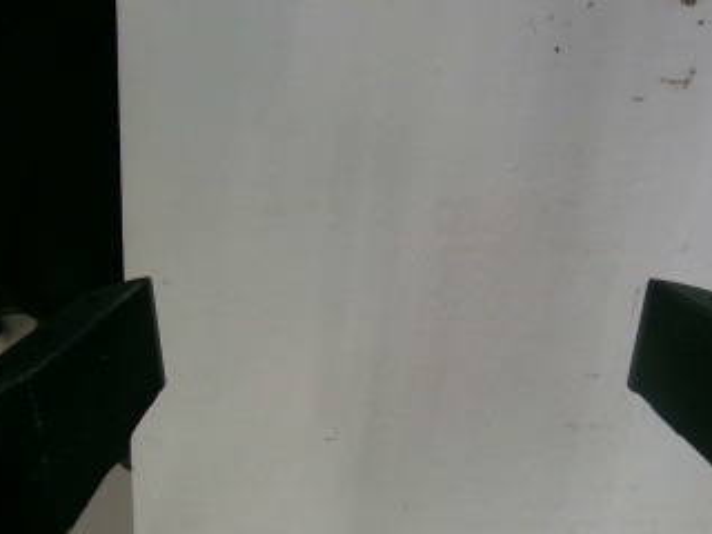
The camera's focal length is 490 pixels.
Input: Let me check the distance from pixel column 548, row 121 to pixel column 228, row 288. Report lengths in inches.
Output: 6.3 in.
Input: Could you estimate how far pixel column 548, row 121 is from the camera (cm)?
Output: 20.9 cm.
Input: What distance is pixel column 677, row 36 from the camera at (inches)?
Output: 8.0 in.
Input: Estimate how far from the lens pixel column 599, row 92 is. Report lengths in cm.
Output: 20.7 cm.
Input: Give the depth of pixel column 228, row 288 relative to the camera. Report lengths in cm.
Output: 22.2 cm.
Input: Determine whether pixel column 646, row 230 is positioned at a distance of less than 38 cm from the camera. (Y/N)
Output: Y.
